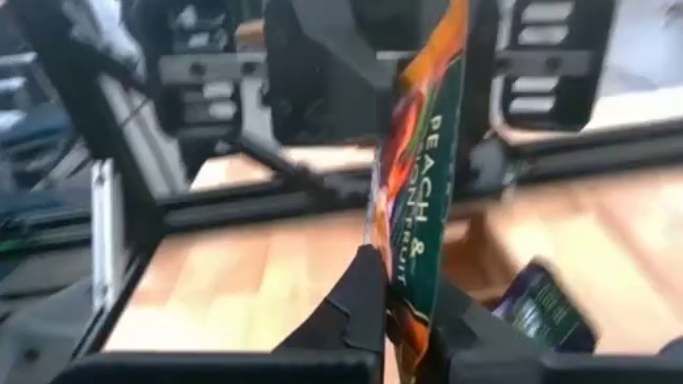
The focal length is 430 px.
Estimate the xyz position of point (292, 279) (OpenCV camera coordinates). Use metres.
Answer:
(-0.048, 0.087, 0.416)

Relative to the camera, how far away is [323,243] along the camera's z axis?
459 mm

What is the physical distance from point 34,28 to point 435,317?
446mm

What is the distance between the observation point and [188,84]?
0.177m

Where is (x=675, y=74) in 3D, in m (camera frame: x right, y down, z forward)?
(2.005, -0.706, 2.532)

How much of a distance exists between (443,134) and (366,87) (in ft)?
0.139

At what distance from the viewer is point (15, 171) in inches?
77.55

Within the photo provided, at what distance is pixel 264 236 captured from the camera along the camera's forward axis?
487 millimetres

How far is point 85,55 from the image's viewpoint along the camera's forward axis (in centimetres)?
39.3

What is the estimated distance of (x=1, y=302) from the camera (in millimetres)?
1606

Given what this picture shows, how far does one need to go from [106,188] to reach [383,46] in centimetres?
39.3

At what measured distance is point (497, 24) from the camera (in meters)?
0.156

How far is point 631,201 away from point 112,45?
53.2 centimetres

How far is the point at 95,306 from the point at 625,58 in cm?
338.8

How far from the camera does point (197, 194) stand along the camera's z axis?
0.551 m

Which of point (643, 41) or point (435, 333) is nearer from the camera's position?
point (435, 333)

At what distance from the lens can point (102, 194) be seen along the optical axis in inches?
17.86

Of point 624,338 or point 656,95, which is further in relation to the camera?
point 656,95

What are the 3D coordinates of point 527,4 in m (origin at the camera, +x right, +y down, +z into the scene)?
(0.076, -0.076, 0.174)

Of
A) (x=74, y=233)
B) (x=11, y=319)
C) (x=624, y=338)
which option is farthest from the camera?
(x=11, y=319)

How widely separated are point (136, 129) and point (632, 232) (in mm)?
510

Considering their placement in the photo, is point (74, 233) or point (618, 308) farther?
point (74, 233)

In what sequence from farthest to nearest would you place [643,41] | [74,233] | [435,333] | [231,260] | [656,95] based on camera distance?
1. [643,41]
2. [656,95]
3. [74,233]
4. [231,260]
5. [435,333]
